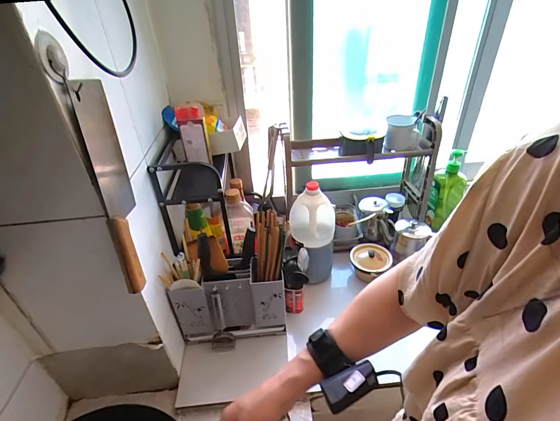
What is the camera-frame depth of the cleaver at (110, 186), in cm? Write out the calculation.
Edges: (82, 80), (143, 288)
Actual span across the line of sight ~ 31.3 cm
Span in the image = sqrt((143 - 82)**2 + (288 - 80)**2) = 217 px
Focal length ~ 310 px
Depth = focal length * actual span / span in the image = 310 * 31.3 / 217 = 44.7 cm
